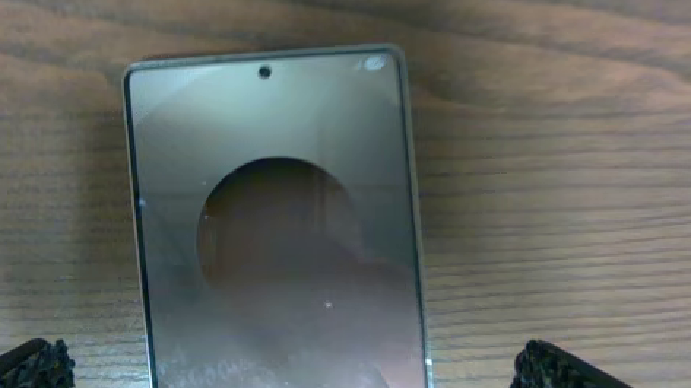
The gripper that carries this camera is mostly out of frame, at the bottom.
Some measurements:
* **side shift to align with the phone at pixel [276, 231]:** left: 0.3 cm
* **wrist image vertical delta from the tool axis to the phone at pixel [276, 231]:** up: 0.7 cm
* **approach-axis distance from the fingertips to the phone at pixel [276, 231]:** 4.4 cm
